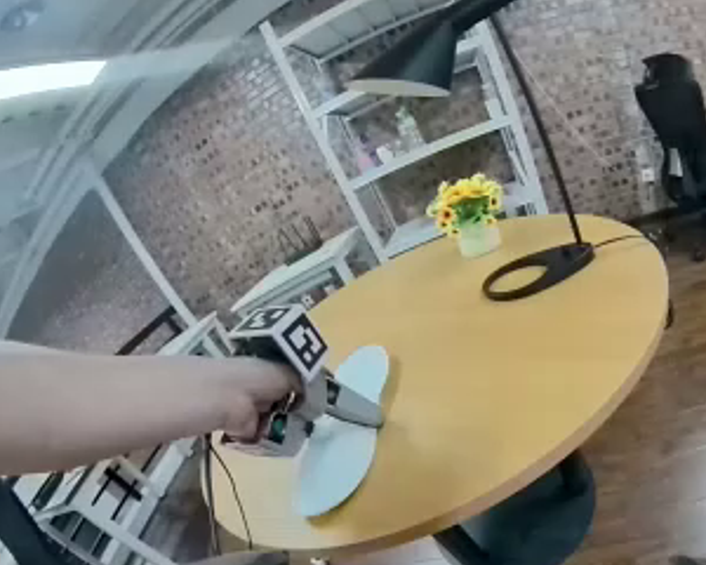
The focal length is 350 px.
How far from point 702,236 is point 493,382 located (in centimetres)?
260.8

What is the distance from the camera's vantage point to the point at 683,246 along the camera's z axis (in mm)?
1768

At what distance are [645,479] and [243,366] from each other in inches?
45.66

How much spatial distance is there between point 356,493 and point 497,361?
0.254 metres

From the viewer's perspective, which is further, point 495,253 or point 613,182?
point 613,182

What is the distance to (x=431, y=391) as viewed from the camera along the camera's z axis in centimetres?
46.7

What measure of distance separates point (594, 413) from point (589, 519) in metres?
0.834

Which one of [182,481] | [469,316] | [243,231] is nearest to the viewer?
[469,316]

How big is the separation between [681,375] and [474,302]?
111.2cm

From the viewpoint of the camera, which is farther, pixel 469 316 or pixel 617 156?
pixel 617 156

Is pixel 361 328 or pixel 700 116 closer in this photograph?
pixel 361 328

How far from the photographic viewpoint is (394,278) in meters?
1.051

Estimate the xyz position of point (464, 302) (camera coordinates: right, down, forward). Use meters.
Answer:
(0.210, 0.033, 0.667)

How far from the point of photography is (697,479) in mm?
594

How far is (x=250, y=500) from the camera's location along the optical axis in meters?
0.489

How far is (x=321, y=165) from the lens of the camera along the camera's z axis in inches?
114.29

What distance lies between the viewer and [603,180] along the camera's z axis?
90.62 inches

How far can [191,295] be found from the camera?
367.1 centimetres

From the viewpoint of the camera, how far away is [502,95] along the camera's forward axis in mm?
1801

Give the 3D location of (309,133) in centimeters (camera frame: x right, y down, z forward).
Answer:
(-35.7, -111.8, 283.9)

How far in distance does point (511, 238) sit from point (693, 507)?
37.33 inches

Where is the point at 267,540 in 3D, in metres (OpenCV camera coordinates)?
(-0.133, 0.311, 0.392)

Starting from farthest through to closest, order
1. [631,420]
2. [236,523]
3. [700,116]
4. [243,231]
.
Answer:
[243,231], [700,116], [631,420], [236,523]
